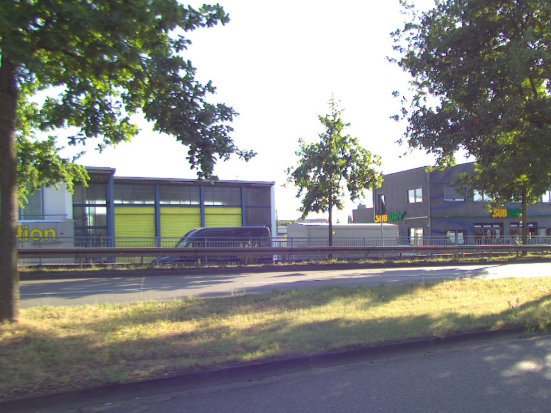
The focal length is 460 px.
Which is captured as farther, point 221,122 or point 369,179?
point 369,179

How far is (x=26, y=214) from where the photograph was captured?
27.1 meters

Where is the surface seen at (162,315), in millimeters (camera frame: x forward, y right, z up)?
(7287, -1776, -1651)

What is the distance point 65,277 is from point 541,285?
42.5 feet

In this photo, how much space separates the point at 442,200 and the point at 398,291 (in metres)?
29.1

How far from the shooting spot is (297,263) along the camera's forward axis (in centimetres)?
1859

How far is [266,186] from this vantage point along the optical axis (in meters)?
35.8

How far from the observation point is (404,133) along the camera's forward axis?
12.4 metres

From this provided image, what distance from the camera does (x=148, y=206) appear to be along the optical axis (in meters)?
31.4

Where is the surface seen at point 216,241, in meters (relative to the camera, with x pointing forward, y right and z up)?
(21.22, -2.67, -1.54)

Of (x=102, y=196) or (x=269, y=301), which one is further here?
(x=102, y=196)

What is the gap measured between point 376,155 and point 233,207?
609 inches

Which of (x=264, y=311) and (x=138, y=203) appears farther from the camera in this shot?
(x=138, y=203)

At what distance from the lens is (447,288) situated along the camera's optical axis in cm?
1064

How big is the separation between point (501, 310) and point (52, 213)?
2596cm

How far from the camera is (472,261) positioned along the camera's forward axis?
73.7 ft

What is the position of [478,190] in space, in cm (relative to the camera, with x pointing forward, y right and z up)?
(1071, 473, 35)

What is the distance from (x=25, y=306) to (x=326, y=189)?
14806 mm

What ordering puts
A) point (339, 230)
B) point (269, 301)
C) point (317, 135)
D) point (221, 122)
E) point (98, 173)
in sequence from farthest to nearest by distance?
point (98, 173)
point (339, 230)
point (317, 135)
point (269, 301)
point (221, 122)

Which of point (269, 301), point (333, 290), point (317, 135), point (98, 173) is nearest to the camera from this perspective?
point (269, 301)

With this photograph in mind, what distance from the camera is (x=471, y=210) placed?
38718 millimetres

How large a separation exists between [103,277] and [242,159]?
29.6ft

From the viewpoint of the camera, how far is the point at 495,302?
8511mm
